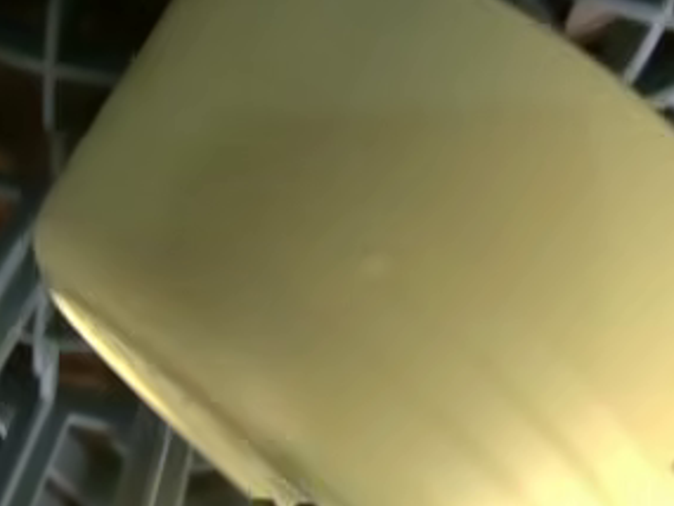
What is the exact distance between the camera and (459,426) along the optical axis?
9.1 centimetres

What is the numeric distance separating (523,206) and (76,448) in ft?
0.65

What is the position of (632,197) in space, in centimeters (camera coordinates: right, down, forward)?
(3.4, -0.6, 9.2)

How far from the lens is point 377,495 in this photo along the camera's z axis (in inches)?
3.59

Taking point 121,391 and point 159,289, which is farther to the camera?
point 121,391

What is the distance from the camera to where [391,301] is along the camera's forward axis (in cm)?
9.0

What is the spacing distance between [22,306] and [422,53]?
0.09m

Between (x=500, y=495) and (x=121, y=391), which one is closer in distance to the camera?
(x=500, y=495)

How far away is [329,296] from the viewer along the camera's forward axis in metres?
0.09

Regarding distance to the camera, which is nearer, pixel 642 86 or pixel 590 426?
pixel 590 426

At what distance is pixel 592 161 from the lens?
91mm

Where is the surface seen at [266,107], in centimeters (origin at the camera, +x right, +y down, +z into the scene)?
(-0.9, -1.8, 9.6)

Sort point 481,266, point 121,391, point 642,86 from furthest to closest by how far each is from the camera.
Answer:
point 121,391 → point 642,86 → point 481,266

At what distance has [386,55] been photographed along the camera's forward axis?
0.306 feet

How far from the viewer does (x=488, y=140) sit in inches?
3.57

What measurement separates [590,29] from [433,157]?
0.302ft

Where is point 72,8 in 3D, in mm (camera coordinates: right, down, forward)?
(-54, -50, 153)

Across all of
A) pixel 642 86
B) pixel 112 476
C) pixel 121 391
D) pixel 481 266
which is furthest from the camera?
pixel 112 476

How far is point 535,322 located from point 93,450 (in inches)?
7.60

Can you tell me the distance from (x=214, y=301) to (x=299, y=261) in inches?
0.46

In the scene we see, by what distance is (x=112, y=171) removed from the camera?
104mm

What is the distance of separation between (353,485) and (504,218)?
0.118 feet

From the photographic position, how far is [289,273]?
0.09 m
